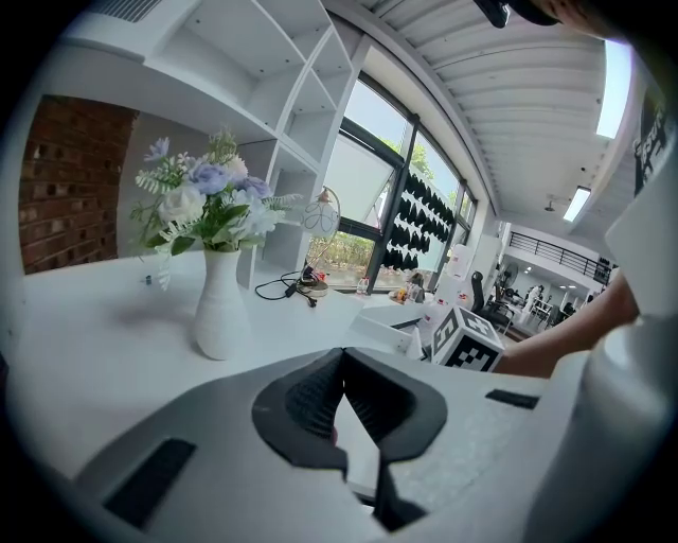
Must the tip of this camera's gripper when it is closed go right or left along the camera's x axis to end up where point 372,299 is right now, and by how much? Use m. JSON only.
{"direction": "right", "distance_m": 0.355}

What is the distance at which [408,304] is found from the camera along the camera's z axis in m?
1.939

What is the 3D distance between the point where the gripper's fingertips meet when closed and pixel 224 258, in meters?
0.214

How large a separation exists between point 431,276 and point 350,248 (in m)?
2.040

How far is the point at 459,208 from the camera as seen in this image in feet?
8.098

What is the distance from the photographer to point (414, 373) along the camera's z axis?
0.061 m

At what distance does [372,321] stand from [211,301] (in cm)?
59.1

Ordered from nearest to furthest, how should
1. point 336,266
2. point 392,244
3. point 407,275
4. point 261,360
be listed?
point 261,360 < point 336,266 < point 392,244 < point 407,275

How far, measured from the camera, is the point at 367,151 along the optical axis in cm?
134.4

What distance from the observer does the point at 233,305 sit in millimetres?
239

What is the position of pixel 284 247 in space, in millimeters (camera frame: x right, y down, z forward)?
(-278, -114, 771)

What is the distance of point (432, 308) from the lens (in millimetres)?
2066

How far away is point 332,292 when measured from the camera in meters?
0.716

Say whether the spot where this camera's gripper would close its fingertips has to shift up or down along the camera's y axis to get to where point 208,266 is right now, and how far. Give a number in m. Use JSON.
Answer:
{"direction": "up", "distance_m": 0.059}

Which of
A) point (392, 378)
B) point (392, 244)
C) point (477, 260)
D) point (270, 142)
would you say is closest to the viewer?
point (392, 378)

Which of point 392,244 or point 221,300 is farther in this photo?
point 392,244

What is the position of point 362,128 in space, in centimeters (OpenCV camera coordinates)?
(20.2, -126.1, 114.3)

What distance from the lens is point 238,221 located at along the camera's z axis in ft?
0.552

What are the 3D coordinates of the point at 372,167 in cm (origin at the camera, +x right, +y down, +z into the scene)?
(33.4, -107.2, 147.4)

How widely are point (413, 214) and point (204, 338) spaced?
2.243m

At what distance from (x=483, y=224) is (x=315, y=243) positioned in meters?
3.766

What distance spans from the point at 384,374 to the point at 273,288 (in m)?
0.583

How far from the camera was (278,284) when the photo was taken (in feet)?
2.033

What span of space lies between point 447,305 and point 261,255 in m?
2.351

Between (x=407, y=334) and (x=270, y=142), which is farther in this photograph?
(x=407, y=334)

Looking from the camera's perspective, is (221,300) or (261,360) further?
(261,360)

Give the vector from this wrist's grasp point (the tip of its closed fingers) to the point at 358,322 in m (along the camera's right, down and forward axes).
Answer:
(0.073, 0.178, 0.572)
